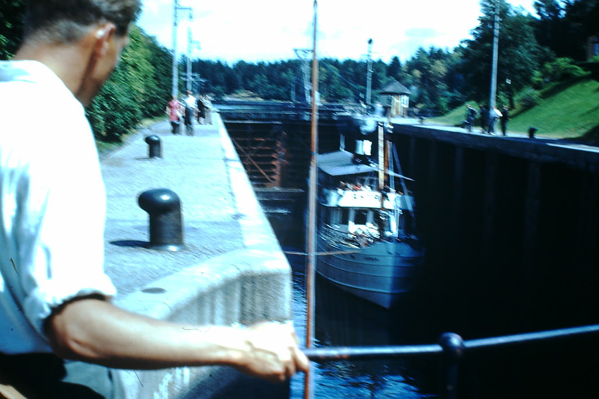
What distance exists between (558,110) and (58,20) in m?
35.0

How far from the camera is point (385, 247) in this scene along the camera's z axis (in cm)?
1977

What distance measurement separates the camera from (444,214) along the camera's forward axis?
26.8 m

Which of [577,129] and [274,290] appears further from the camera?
[577,129]

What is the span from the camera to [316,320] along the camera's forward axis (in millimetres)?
19406

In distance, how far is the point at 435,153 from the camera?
2938cm

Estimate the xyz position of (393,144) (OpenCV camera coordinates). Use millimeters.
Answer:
(4950, -2930, 33219)

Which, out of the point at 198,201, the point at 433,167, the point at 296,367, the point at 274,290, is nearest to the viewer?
the point at 296,367

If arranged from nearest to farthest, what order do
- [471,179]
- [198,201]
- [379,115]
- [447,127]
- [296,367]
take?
[296,367], [198,201], [471,179], [447,127], [379,115]

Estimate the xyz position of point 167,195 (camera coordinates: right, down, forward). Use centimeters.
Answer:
(-109, -3, 519)

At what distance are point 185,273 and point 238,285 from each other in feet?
1.10

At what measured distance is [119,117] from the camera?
19.1m

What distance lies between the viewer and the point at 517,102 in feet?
130

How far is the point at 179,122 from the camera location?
23.9 metres

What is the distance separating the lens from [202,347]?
117cm

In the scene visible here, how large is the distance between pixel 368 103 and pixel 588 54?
60.0 feet

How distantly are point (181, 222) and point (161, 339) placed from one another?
426 centimetres

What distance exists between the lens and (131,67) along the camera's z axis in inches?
938

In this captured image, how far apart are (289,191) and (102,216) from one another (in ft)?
121

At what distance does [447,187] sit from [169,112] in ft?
41.5

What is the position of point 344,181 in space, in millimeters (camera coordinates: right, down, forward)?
(1750, -709, 24641)

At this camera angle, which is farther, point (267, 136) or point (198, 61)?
point (198, 61)

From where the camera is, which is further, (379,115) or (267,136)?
(379,115)
